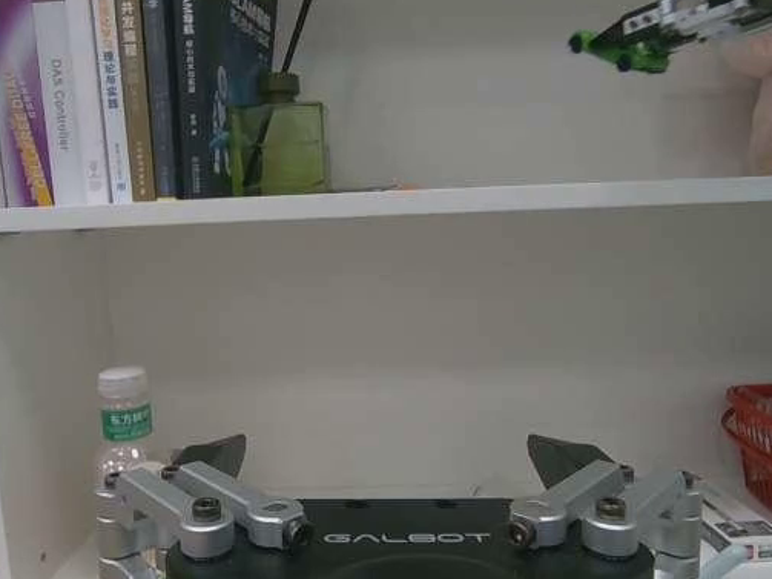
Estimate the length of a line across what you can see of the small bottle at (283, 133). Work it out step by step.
True size ≈ 8.8 cm
Opposite edges: (231, 136), (325, 131)
Size in the image = sqrt((325 - 231)^2 + (136 - 131)^2) = 94 px
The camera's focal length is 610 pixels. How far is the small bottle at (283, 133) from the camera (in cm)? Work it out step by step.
Distance = focal length * true size / size in the image = 610 * 8.8 / 94 = 57.1 cm
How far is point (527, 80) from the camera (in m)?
0.67
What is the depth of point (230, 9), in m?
0.56
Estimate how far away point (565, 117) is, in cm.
67.4
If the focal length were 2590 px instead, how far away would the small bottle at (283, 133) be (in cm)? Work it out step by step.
Distance = focal length * true size / size in the image = 2590 * 8.8 / 94 = 242.5 cm
